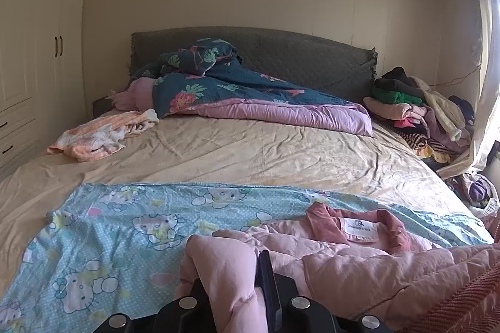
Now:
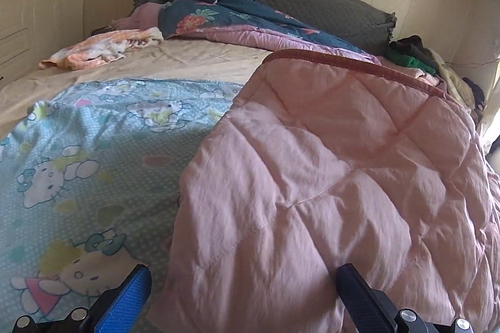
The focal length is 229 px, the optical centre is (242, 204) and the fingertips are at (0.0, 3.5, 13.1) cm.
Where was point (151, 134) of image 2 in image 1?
[155, 252]
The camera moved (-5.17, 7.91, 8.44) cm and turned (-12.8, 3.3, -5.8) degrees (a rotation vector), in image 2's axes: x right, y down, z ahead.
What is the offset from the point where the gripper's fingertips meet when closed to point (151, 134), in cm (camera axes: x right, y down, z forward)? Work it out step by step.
Match in image 1: (155, 252)
Lens distortion: too large to triangulate
Estimated depth ≈ 28.4 cm
Right of the camera ≈ -12.4 cm
Down from the camera ≈ -9.6 cm
Offset = (right, down, depth) - fingertips = (-12.4, -9.6, 28.4) - (0.0, 3.5, 13.1) = (-12.4, -13.1, 15.3) cm
If I closed now, would that point be between the fingertips? no
